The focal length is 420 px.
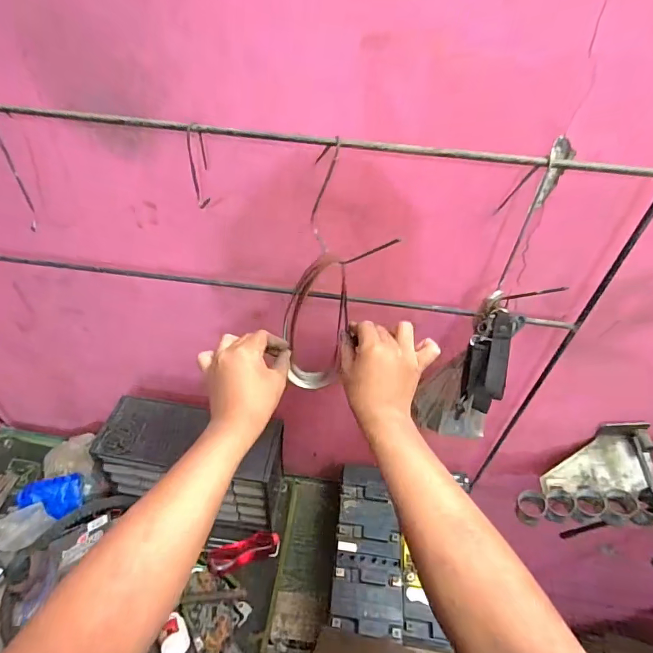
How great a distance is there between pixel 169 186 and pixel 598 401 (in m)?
0.691

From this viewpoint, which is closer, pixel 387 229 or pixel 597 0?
pixel 597 0

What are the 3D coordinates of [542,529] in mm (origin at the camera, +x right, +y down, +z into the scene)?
(549, 517, 1084)

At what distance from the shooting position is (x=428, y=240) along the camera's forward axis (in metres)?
0.517

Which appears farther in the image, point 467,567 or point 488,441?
point 488,441

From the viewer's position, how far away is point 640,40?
0.373 meters

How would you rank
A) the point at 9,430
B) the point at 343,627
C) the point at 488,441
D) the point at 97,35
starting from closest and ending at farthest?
the point at 97,35 < the point at 343,627 < the point at 488,441 < the point at 9,430

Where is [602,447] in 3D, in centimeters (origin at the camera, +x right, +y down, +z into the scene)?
(43.9, 19.3, 68.5)

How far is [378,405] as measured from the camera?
1.511 feet

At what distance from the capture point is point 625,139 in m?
0.425

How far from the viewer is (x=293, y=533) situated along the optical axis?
79.7 cm

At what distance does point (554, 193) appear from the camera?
46.4cm

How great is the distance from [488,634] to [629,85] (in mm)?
483

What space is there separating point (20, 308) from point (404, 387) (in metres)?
0.639

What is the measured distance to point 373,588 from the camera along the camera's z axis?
65.4 centimetres

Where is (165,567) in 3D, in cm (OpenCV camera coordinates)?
(-12.9, 19.4, 33.0)

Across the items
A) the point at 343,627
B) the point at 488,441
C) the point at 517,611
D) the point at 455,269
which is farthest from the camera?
the point at 488,441

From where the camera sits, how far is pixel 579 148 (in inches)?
17.07

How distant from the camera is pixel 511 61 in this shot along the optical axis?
0.391m

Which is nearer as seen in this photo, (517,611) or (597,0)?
(517,611)

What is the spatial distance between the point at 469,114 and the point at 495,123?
27 millimetres

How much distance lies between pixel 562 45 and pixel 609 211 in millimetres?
178

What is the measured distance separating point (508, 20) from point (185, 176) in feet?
1.152
